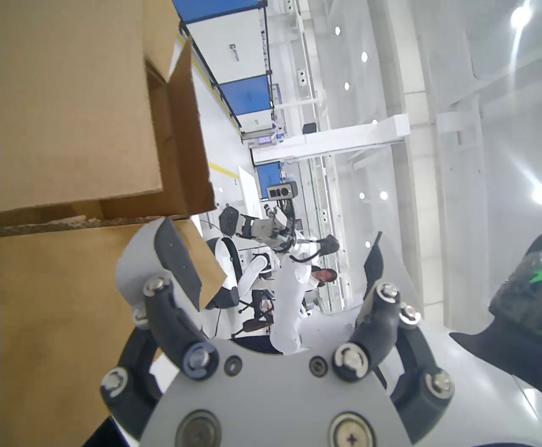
Checking: how far is point (369, 22) from my camera right now? Approx. 4.03 meters.
Depth check: which is nearer the camera, point (211, 84) or point (436, 304)? Point (211, 84).
Depth order question: does point (182, 280) come after point (432, 91) going away from the camera? Nope.
Do you think point (419, 142) or point (277, 81) is closer to the camera? Point (419, 142).
Taking depth into account, what's the distance between point (432, 91) and point (211, 84)? Approx. 4.23 meters.
